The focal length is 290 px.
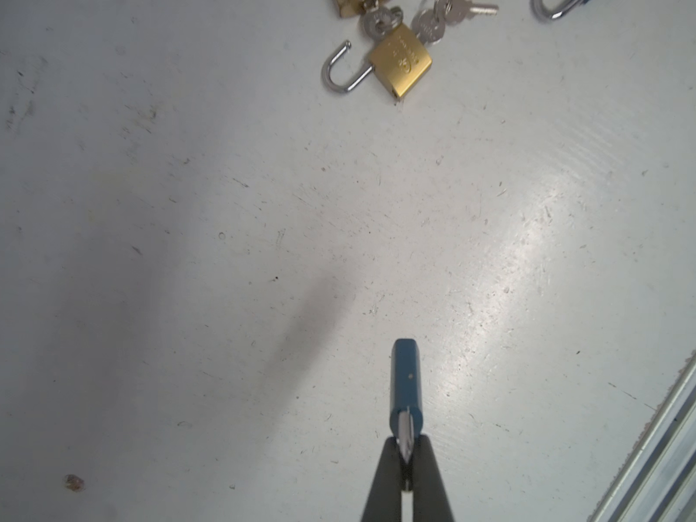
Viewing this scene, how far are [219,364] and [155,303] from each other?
0.049 metres

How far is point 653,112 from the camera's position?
0.497 feet

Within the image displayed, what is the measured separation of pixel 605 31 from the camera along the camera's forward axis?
0.501 ft

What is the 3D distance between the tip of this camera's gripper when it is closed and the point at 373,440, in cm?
10.8

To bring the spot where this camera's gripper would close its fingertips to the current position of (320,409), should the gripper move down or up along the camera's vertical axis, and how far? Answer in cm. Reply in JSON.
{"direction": "down", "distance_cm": 3.1}

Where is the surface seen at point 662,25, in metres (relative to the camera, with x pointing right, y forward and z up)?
(0.179, 0.149, 0.128)

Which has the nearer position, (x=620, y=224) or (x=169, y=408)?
(x=620, y=224)

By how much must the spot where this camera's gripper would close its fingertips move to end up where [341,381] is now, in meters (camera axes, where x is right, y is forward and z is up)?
(-0.019, 0.094, -0.013)

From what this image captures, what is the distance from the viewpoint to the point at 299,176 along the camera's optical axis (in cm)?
17.7

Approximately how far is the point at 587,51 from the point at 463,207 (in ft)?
0.350

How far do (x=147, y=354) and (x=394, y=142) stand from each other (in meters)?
0.188

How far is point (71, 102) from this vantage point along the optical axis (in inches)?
7.40

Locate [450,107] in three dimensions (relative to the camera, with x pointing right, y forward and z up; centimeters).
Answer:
(6.0, 16.5, 8.1)

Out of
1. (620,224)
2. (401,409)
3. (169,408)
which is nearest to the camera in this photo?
(401,409)

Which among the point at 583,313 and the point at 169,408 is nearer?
the point at 583,313

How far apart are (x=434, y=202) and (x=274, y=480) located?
7.71 inches

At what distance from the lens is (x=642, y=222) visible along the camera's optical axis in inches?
6.11

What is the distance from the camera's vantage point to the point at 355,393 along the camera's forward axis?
182 millimetres

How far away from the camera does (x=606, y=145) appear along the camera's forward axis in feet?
0.510

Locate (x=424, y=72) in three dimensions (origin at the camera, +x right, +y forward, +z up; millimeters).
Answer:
(44, 163, 96)

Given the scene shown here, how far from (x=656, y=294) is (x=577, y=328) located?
5.7 centimetres

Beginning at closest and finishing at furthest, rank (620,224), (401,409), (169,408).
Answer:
(401,409) < (620,224) < (169,408)

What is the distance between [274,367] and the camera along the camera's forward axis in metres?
0.186

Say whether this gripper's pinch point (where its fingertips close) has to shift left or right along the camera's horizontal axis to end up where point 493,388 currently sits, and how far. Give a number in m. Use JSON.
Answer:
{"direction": "right", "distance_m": 0.078}

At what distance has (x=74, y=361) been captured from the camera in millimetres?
199

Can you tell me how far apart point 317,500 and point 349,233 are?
0.166 meters

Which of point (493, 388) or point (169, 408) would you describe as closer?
point (493, 388)
